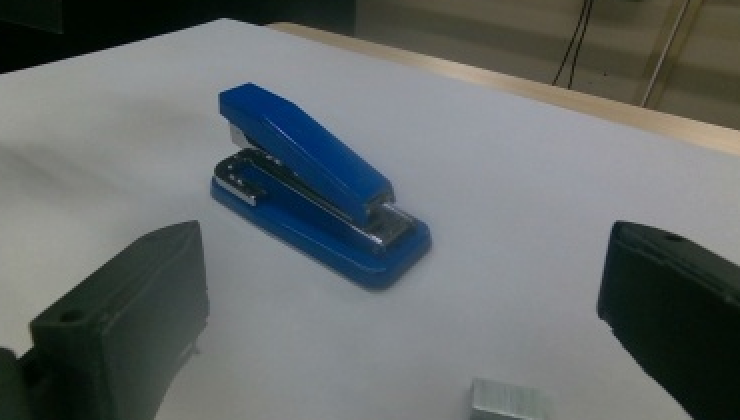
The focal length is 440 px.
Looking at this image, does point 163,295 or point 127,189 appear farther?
point 127,189

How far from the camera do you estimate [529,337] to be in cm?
18.2

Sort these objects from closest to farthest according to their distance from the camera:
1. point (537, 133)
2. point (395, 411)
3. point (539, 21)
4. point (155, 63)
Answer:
point (395, 411) < point (537, 133) < point (155, 63) < point (539, 21)

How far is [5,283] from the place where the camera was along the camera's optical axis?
0.203 m

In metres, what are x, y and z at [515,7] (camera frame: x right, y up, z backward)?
(0.446, 0.626, -1.341)

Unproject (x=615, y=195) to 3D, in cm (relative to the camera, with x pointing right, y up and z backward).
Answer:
(14.8, 0.9, -26.5)

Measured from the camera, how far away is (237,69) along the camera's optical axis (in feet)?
1.416

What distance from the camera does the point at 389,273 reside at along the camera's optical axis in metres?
0.200

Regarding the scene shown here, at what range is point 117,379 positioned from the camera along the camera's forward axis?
57 mm

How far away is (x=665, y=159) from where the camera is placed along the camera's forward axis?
29.9 centimetres

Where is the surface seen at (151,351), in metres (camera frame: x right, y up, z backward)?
(-0.034, -0.022, -0.066)

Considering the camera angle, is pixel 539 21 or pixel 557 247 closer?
pixel 557 247

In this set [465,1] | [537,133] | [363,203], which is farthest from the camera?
[465,1]

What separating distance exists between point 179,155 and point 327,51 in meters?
0.242

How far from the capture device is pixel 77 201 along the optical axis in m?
0.255

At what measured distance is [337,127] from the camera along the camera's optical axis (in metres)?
0.333

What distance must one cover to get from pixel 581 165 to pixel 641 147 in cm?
5.8

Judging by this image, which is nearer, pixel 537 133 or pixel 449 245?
pixel 449 245

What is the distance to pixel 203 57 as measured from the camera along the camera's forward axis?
0.460 metres

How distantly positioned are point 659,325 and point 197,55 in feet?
1.615

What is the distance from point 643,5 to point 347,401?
4.659 ft

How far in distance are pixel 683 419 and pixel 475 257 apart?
10.1cm

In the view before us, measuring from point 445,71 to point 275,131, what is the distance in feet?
1.079
